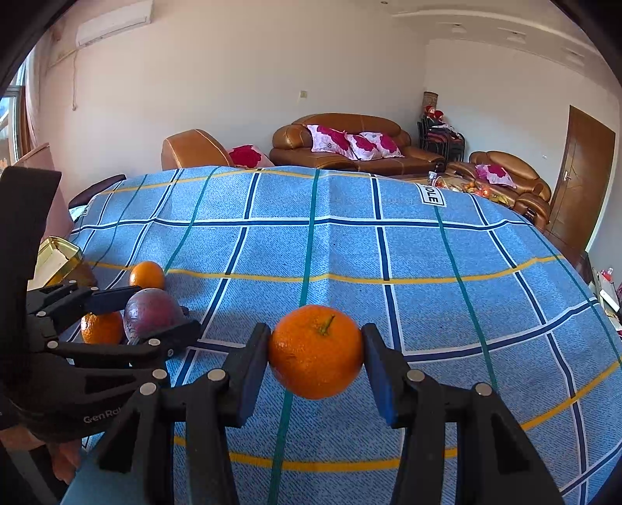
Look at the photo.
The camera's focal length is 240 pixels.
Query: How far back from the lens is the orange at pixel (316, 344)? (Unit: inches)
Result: 3.8 inches.
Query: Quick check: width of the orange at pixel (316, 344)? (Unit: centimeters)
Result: 4.3 centimeters.
